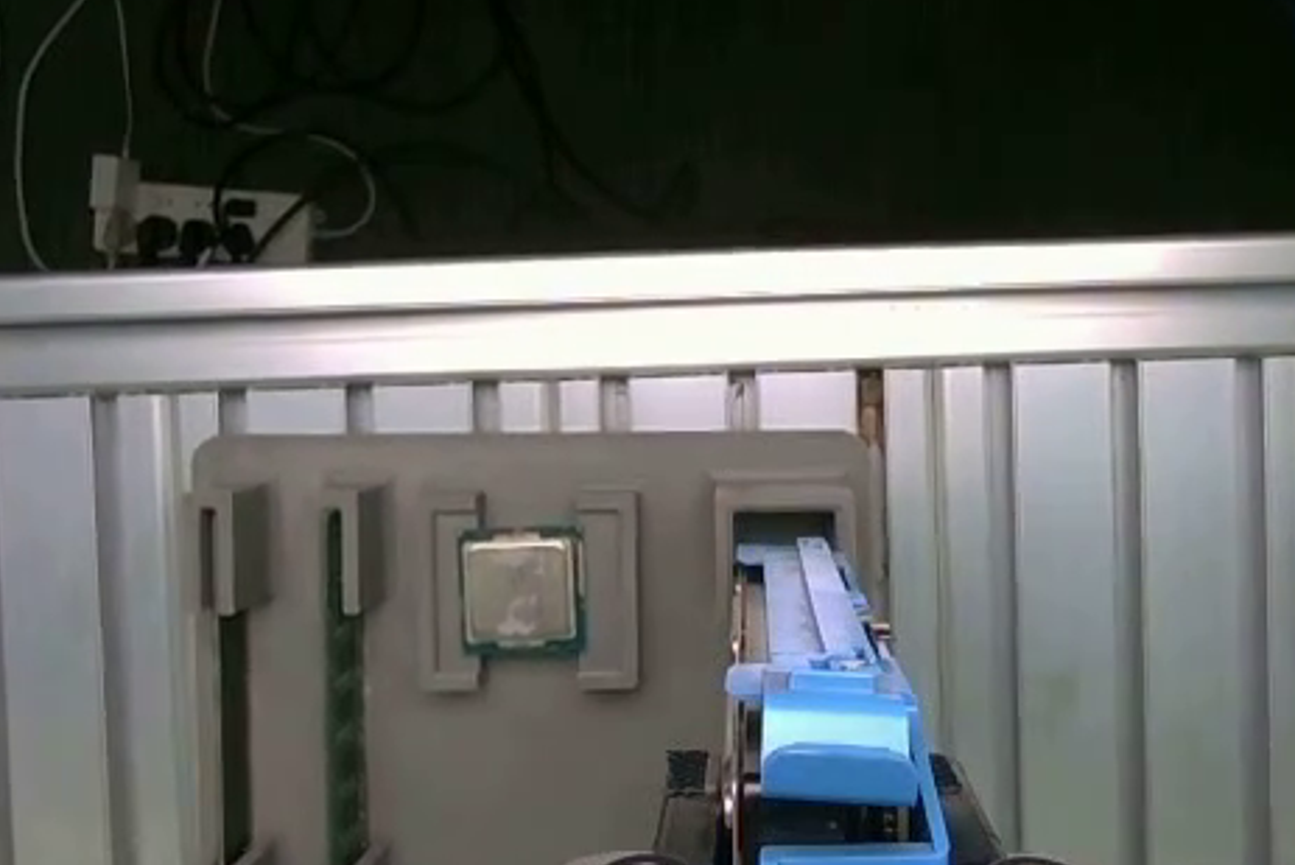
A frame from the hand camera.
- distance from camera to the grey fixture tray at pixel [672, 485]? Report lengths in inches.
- 13.3 inches
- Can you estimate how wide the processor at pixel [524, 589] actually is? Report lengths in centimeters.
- 3.6 centimeters
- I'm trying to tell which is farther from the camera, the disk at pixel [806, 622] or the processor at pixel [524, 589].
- The processor
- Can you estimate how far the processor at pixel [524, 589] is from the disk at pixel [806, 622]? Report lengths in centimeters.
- 15.7 centimeters
